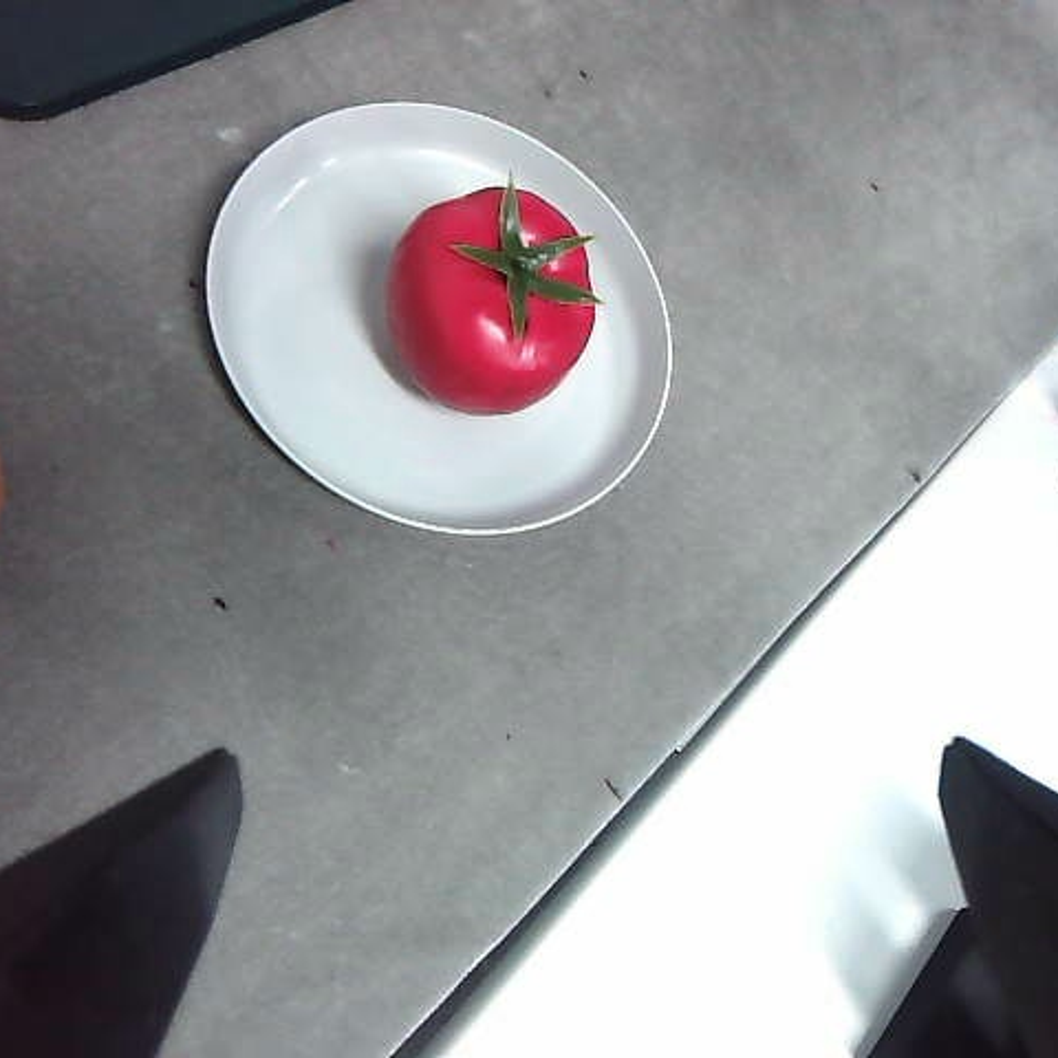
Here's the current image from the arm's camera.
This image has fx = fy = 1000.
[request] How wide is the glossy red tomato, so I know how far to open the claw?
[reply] 7.8 centimeters
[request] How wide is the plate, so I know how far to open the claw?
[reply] 18.9 centimeters
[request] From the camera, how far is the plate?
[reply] 40.2 centimeters
